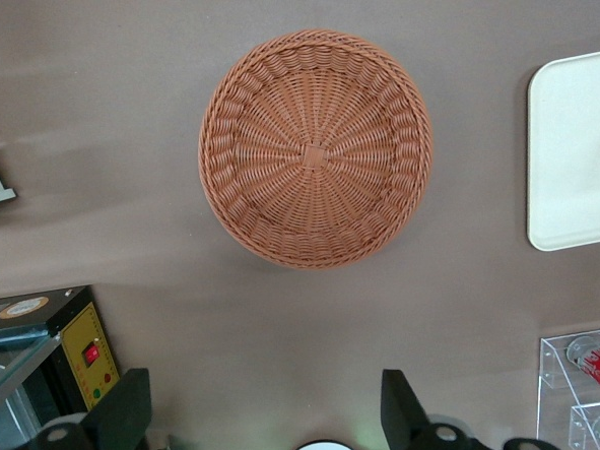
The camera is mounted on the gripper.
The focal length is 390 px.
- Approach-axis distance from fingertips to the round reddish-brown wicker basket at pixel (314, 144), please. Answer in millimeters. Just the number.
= 391
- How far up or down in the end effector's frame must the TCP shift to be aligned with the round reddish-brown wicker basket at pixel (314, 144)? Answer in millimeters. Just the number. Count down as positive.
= -129
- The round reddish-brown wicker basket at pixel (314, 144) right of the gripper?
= yep
